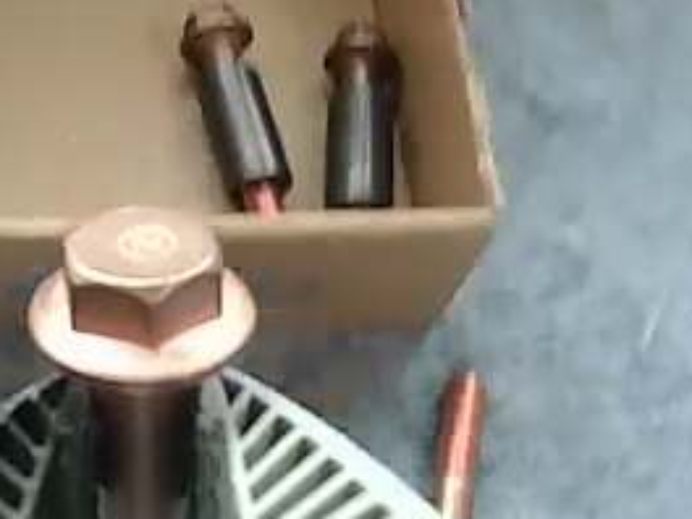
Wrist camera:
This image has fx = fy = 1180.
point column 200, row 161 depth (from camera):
0.324 m
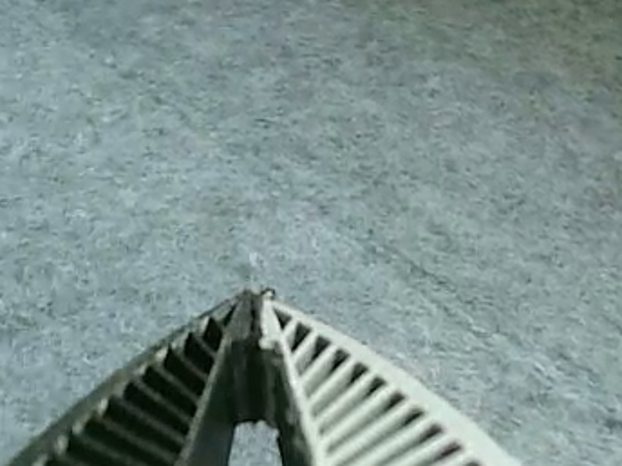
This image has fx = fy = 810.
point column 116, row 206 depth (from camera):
0.265 m
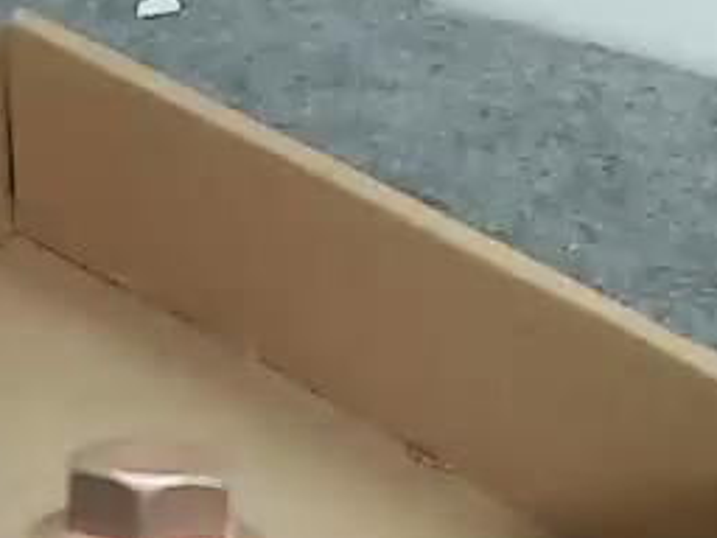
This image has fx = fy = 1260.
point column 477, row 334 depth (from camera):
0.210 m
